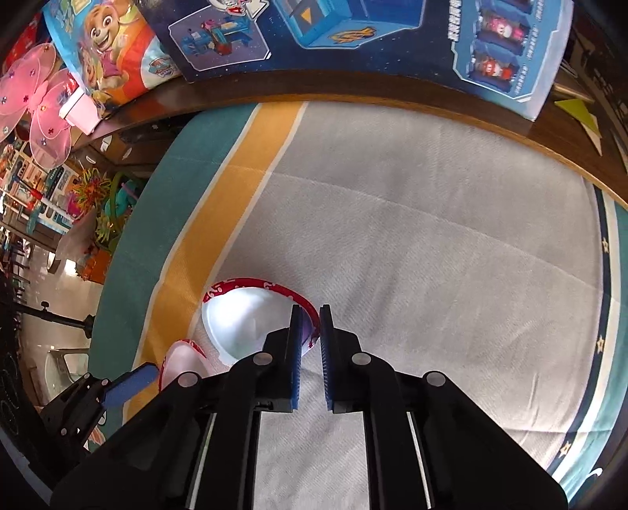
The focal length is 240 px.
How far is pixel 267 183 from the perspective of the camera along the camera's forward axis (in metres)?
0.179

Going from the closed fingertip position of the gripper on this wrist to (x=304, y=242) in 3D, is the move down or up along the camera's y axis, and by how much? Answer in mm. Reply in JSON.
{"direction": "up", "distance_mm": 43}

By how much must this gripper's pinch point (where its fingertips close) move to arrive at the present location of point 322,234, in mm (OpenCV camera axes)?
(7, -48, 25)

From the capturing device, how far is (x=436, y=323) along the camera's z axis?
0.396ft

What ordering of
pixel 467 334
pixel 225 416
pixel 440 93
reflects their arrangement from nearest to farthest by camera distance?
pixel 225 416 < pixel 467 334 < pixel 440 93

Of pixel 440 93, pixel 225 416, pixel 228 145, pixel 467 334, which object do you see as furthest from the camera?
pixel 228 145

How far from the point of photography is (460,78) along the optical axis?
0.418 ft

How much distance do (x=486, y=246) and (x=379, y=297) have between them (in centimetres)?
7.9

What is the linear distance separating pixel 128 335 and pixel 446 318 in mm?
256

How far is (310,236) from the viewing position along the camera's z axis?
15.6cm

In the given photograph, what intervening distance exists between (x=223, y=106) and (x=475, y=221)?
0.264 m

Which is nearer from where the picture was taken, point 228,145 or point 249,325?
point 249,325

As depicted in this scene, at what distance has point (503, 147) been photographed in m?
0.138

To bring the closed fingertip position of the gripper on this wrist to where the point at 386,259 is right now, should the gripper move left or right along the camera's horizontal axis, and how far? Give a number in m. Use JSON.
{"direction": "right", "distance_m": 0.045}

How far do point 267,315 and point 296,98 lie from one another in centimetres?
18.6

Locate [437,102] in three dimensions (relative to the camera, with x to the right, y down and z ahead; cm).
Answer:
(10.1, -11.9, 14.4)

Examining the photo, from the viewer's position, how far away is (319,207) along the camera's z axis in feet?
0.529

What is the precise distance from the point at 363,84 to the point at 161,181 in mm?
222

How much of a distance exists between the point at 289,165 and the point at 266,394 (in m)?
0.160

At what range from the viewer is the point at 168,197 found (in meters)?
0.205

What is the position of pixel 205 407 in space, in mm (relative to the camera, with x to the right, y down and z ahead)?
(-34, 51, 62)

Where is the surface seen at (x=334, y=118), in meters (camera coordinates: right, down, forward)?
(0.020, -0.114, 0.182)

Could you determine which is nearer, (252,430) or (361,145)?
(252,430)

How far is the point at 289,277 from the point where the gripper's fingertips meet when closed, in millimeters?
33

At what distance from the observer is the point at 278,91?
0.191m

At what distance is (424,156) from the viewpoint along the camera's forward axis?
15.4cm
